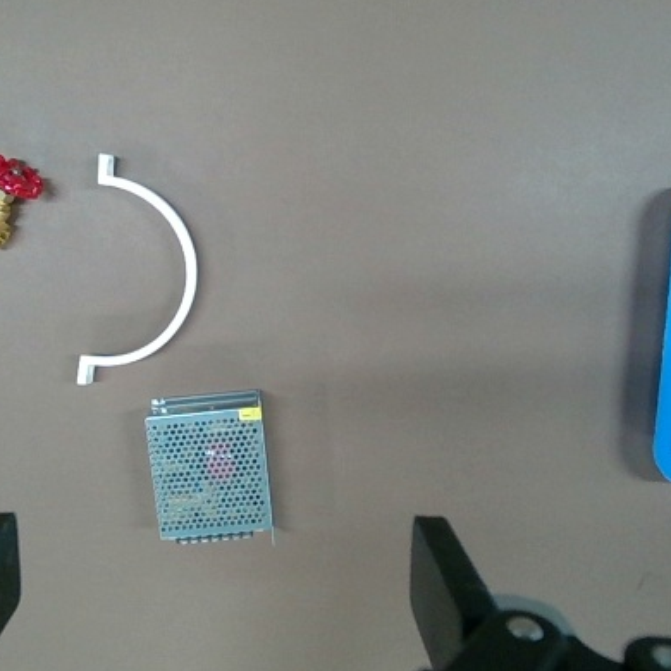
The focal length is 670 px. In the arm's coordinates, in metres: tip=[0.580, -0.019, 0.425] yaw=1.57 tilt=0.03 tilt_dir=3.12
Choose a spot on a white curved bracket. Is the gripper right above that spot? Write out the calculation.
White curved bracket: pixel (107, 164)
Where the gripper would land: (246, 340)
Gap right in the picture ≈ -0.112 m
Gap up in the picture ≈ 0.154 m
Picture right, in the arm's axes = (cos(yaw), sin(yaw)) = (cos(1.57), sin(1.57)) = (0.001, 1.000)
Picture up, in the arm's axes = (-sin(yaw), cos(yaw)) = (-1.000, 0.001)
Move = gap right × picture right + gap up × picture up = -0.112 × (0.001, 1.000) + 0.154 × (-1.000, 0.001) = (-0.154, -0.112) m
Target = tip + move = (0.580, -0.019) + (-0.154, -0.112) = (0.426, -0.131) m
Distance to move = √((-0.154)² + (-0.112)²) = 0.190 m
Lined up (within 0.02 m)? 0.190 ≥ 0.02, so no
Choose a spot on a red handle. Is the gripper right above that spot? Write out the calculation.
Red handle: pixel (12, 176)
Where the gripper would land: (246, 340)
Gap right in the picture ≈ -0.185 m
Gap up in the picture ≈ 0.143 m
Picture right, in the arm's axes = (cos(yaw), sin(yaw)) = (cos(1.57), sin(1.57)) = (0.001, 1.000)
Picture up, in the arm's axes = (-sin(yaw), cos(yaw)) = (-1.000, 0.001)
Move = gap right × picture right + gap up × picture up = -0.185 × (0.001, 1.000) + 0.143 × (-1.000, 0.001) = (-0.143, -0.185) m
Target = tip + move = (0.580, -0.019) + (-0.143, -0.185) = (0.437, -0.204) m
Distance to move = √((-0.143)² + (-0.185)²) = 0.234 m
Lined up (within 0.02 m)? 0.234 ≥ 0.02, so no
